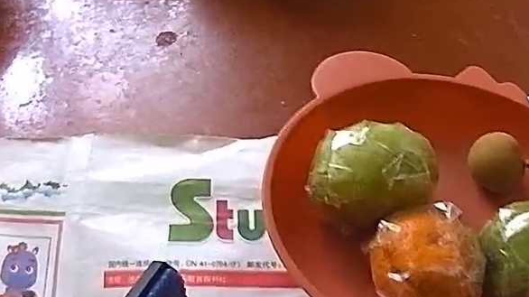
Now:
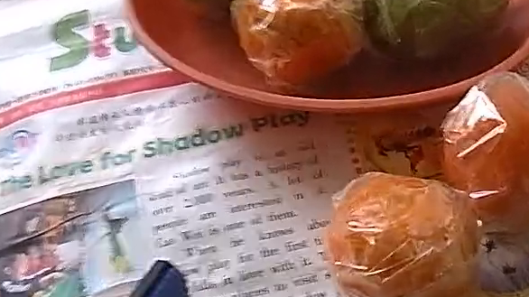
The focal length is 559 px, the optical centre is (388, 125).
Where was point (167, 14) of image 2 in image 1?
[299, 222]
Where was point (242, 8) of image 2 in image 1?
[379, 249]
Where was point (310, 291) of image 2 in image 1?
out of view
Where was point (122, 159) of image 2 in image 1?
out of view
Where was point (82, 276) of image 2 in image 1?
out of view
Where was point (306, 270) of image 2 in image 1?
out of view
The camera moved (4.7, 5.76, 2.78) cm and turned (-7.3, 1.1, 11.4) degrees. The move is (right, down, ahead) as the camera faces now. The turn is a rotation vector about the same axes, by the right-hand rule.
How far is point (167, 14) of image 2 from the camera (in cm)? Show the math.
Same point in image 1: (299, 222)
Lens distortion: too large to triangulate
Estimated depth ≈ 18.8 cm
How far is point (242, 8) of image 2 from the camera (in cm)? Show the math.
Same point in image 1: (379, 249)
Lens distortion: too large to triangulate
Estimated depth ≈ 17.2 cm
